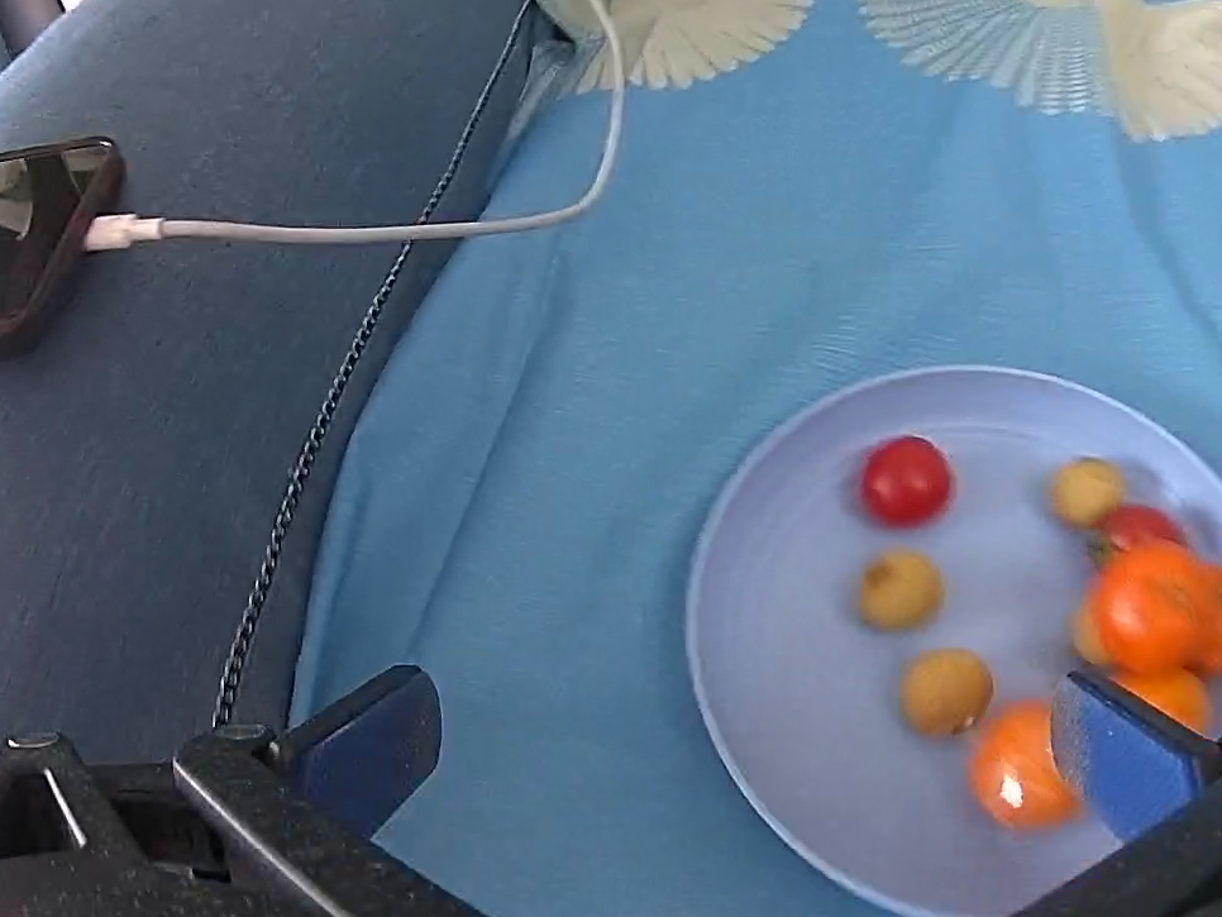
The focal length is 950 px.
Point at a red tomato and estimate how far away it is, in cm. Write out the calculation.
Position in the image: (907, 480)
Edges: (859, 481), (951, 481)
Apparent span = 951 − 859 = 92 px
Real span ≈ 3.1 cm
Distance from the camera = focal length × real span ÷ apparent span = 950 × 3.1 ÷ 92 = 32.0 cm
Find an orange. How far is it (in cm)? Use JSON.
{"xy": [1013, 777], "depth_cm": 24.3}
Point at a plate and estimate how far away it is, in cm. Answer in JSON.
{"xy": [795, 686], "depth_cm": 28.3}
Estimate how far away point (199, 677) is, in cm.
23.9
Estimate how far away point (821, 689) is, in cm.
28.4
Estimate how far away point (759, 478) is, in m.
0.31
